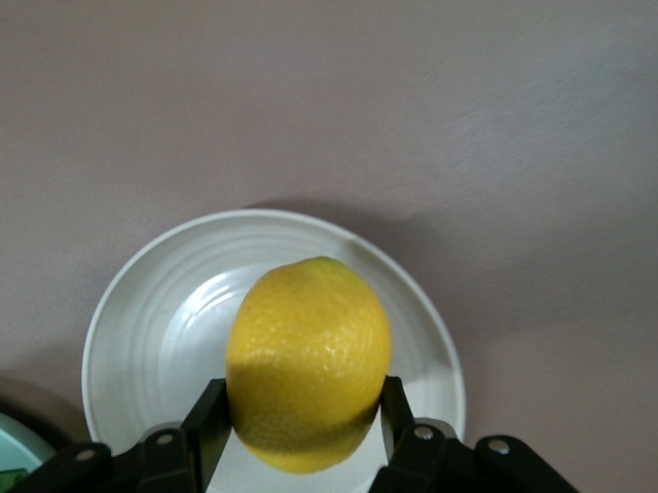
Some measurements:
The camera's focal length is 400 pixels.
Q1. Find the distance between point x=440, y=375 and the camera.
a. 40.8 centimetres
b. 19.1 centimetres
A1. b

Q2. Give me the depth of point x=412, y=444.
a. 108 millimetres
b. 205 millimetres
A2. a

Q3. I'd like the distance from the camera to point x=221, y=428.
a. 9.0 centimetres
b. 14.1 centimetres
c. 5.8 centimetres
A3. b

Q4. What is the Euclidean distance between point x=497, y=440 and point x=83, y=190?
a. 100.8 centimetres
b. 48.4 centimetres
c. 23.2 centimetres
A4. c

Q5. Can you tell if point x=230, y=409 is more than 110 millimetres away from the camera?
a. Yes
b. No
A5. a

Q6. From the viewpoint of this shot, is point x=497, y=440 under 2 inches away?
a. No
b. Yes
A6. a

